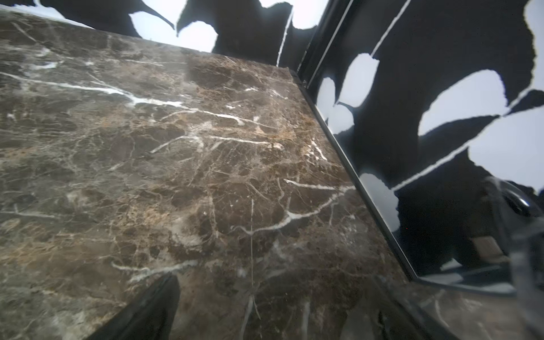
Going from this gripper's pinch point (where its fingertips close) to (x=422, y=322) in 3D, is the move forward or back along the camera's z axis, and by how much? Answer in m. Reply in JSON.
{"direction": "back", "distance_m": 0.032}

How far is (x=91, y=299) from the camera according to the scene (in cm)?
12.1

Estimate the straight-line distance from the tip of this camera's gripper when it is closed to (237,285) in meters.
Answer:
0.07

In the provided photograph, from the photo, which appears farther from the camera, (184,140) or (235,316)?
(184,140)

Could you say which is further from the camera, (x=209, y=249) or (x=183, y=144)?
(x=183, y=144)

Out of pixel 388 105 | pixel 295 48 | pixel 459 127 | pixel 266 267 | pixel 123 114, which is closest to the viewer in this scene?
pixel 266 267

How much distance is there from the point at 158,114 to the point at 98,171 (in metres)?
0.08

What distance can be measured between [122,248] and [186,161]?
8.7 centimetres

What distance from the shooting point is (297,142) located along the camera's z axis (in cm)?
27.7

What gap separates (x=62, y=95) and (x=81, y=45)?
3.31 inches

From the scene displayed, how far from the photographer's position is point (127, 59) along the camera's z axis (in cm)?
23.9

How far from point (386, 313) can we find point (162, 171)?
0.19 metres

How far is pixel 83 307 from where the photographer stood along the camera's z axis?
0.386 ft

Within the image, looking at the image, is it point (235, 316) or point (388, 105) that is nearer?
point (235, 316)

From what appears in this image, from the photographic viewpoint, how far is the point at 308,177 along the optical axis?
247 mm

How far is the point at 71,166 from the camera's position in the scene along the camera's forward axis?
0.16m

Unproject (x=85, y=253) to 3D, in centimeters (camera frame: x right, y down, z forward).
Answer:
(-12.7, 5.1, 13.1)

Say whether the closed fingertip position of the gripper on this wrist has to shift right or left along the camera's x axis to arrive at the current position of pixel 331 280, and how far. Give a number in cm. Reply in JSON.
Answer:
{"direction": "right", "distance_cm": 5.9}

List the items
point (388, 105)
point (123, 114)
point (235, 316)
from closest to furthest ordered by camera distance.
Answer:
1. point (235, 316)
2. point (123, 114)
3. point (388, 105)

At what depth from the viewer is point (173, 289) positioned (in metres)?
0.09

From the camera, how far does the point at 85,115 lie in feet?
0.60

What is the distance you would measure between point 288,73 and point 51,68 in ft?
1.08

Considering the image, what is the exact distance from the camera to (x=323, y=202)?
23.4 centimetres

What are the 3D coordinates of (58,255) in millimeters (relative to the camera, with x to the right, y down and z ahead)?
(-140, 51, 126)

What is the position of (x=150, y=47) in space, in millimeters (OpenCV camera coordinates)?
(-167, -165, 267)

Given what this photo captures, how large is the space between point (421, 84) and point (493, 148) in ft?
0.36

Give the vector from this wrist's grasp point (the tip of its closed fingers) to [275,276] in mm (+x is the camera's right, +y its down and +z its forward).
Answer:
(5, 33, 71)
